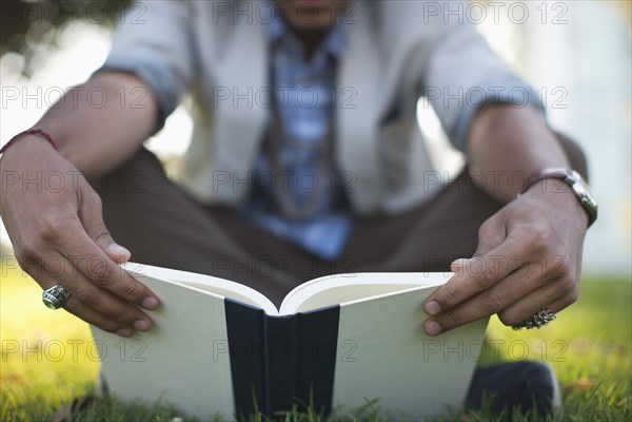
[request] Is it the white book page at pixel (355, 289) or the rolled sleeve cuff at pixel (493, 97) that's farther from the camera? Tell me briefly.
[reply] The rolled sleeve cuff lies farther out.
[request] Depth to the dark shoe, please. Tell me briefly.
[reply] Estimated at 27.9 in.
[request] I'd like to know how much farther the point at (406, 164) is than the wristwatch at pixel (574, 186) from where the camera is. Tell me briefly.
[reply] 13.1 in behind.
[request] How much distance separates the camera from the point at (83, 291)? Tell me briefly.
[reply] About 24.8 in.
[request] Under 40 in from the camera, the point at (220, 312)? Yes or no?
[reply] Yes
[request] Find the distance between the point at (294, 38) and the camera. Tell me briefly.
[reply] Estimated at 39.5 in.
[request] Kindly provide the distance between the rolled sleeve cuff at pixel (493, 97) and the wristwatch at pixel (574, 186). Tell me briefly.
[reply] About 5.7 in, straight-line.
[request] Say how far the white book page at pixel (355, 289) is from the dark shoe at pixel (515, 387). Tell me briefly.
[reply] Close to 6.7 in.
